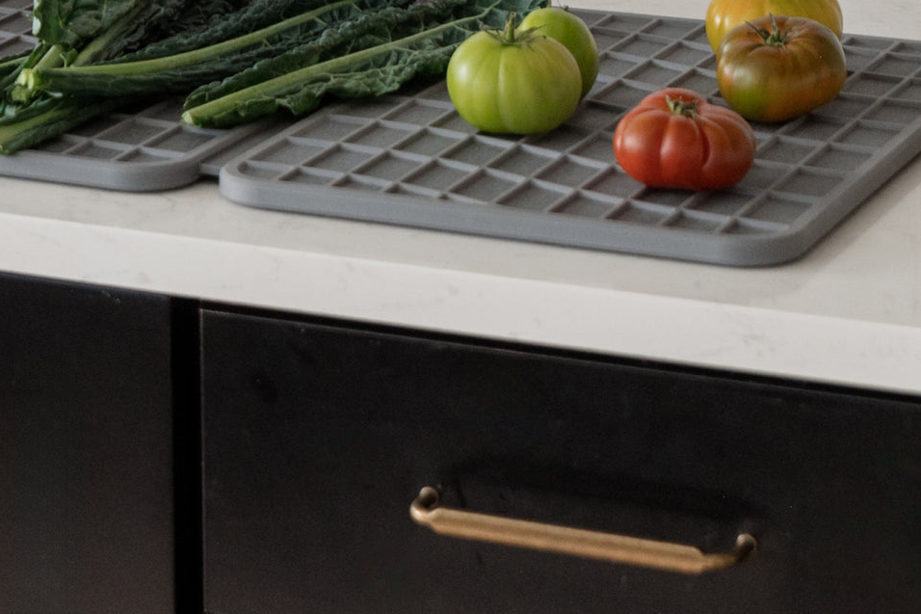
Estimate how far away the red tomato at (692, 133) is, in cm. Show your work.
Opposite edges: (612, 141), (755, 141)
True size ≈ 8.4 cm
Size in the image = 755 - 612 = 143 px
Focal length ≈ 4640 px
Depth = focal length · true size / size in the image = 4640 · 8.4 / 143 = 272.6 cm
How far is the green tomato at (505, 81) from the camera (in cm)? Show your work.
Opposite edges: (445, 77), (581, 77)
True size ≈ 8.2 cm
Size in the image = 581 - 445 = 136 px
Depth = focal length · true size / size in the image = 4640 · 8.2 / 136 = 279.8 cm
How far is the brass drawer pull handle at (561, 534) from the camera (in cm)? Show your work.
Opposite edges: (408, 508), (743, 556)
True size ≈ 19.6 cm
Size in the image = √((743 - 408)² + (556 - 508)²) = 338 px
Depth = focal length · true size / size in the image = 4640 · 19.6 / 338 = 269.1 cm
